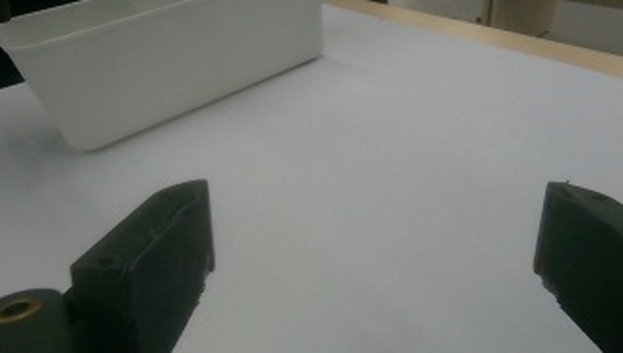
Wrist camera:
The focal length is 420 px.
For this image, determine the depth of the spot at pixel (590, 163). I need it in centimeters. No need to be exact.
27 cm

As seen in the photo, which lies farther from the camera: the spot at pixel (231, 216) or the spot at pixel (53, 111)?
the spot at pixel (53, 111)

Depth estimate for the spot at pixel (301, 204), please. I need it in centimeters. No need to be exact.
28 cm

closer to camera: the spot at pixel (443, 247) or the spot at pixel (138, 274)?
the spot at pixel (138, 274)

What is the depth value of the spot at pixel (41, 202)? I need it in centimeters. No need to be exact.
32 cm

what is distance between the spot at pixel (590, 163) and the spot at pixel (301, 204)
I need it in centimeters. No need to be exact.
19 cm

